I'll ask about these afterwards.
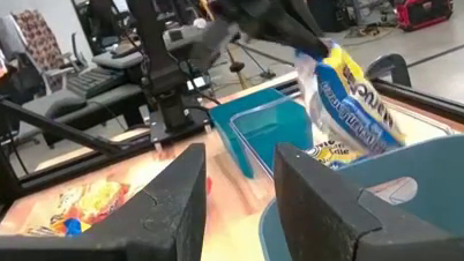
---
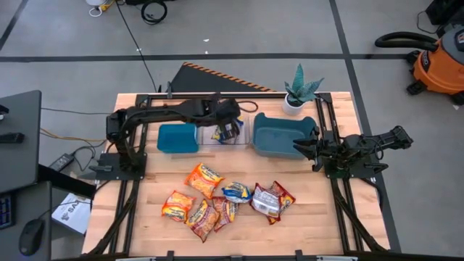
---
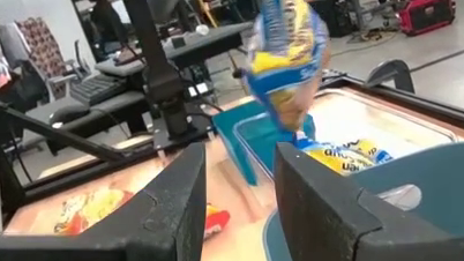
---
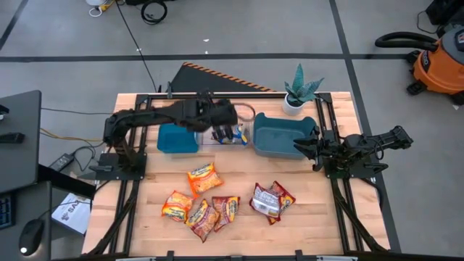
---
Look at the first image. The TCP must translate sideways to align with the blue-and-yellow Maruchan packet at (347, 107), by 12.1 cm to the right.
